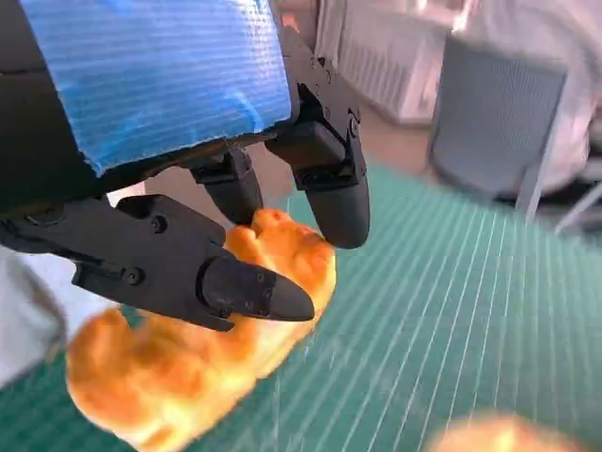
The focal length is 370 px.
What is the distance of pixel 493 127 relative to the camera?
0.886 metres

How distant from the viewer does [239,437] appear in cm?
16.1

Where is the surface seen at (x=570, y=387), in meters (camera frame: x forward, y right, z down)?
(0.218, 0.161, 0.095)

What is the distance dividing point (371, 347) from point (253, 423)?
0.082 m

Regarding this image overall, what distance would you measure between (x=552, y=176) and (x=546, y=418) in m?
0.877

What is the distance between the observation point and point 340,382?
0.632 ft

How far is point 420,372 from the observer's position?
20.8 cm

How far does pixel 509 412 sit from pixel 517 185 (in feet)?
2.783

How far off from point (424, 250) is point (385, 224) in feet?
0.144

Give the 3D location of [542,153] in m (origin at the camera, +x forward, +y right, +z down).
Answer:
(0.834, 0.553, -0.172)

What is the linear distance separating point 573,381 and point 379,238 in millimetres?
160

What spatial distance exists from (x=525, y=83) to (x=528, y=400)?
807 millimetres

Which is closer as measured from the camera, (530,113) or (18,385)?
(18,385)

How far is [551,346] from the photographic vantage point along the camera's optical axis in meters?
0.244

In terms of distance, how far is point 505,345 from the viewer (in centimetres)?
23.7

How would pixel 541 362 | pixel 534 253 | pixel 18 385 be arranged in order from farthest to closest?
1. pixel 534 253
2. pixel 541 362
3. pixel 18 385

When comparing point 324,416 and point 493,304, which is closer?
point 324,416

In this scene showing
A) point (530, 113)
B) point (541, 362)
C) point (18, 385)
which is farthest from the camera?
point (530, 113)

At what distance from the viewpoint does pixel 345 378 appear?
0.196m

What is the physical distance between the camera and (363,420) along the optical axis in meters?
0.177

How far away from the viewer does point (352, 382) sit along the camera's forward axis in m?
0.194

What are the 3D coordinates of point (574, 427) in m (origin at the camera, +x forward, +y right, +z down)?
(0.195, 0.146, 0.106)

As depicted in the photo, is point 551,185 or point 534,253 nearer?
point 534,253
